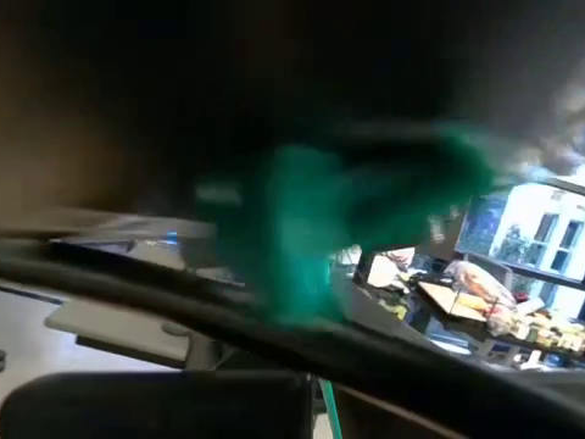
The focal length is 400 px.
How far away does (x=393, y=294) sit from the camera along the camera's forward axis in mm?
2979

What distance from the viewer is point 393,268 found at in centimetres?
296.9

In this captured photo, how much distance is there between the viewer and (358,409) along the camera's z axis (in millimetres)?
69

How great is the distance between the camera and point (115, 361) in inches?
84.79

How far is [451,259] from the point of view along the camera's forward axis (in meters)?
3.453

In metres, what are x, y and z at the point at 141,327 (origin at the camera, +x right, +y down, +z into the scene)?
(-0.328, 0.235, 0.845)

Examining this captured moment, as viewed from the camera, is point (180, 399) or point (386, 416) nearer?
point (180, 399)

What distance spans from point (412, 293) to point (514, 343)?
1.943 ft

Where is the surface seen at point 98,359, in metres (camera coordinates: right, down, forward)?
(-1.078, 0.774, 2.133)

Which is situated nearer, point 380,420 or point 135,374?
point 135,374

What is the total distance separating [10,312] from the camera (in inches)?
90.24

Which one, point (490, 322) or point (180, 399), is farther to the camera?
point (490, 322)

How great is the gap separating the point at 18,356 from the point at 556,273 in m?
4.246

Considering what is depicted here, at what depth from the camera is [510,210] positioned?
3634 mm

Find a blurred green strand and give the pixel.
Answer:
(299, 249)

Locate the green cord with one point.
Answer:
(333, 412)

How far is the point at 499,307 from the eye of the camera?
2.106 m

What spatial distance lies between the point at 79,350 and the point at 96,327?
1.651m

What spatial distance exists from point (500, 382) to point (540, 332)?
2394 millimetres
